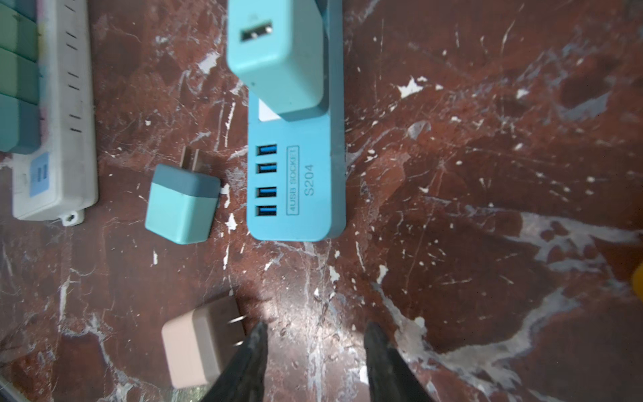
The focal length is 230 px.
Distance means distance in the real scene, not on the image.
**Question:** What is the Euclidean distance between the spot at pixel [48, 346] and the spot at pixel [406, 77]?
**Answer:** 16.2 in.

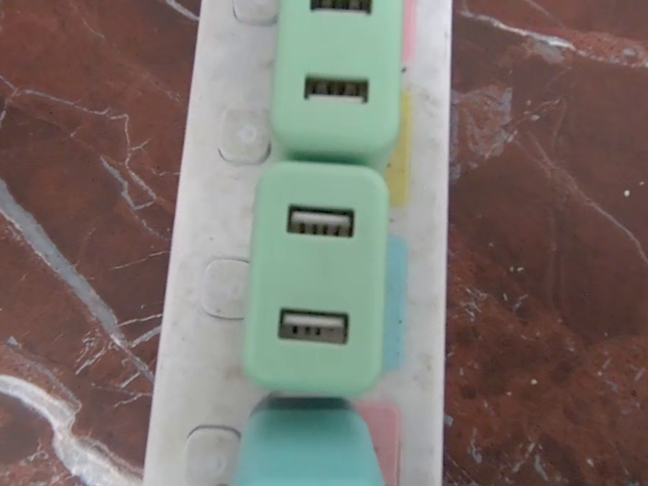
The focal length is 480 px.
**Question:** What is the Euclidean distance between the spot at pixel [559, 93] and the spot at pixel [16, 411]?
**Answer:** 8.4 in.

